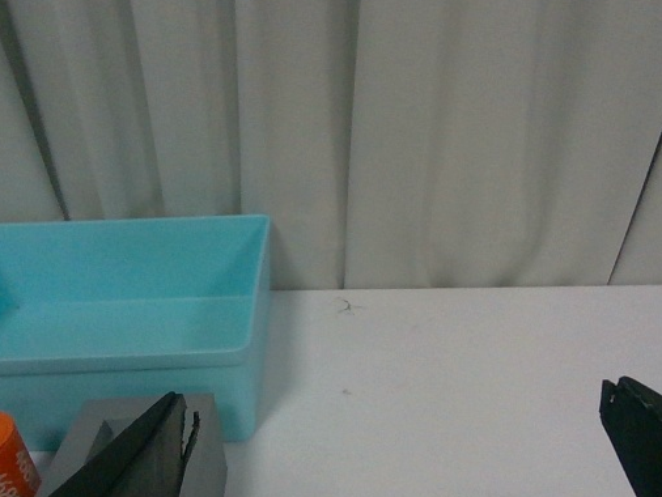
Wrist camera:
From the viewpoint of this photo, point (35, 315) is 22.7 inches away.
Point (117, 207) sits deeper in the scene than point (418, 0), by 4.2 inches.
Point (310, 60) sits 19.4 inches from the camera.
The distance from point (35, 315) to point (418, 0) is 20.1 inches.
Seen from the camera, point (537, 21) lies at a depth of 19.1 inches.
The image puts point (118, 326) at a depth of 21.9 inches.
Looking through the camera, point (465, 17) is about 18.7 inches away.
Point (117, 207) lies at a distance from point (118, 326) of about 5.0 inches.
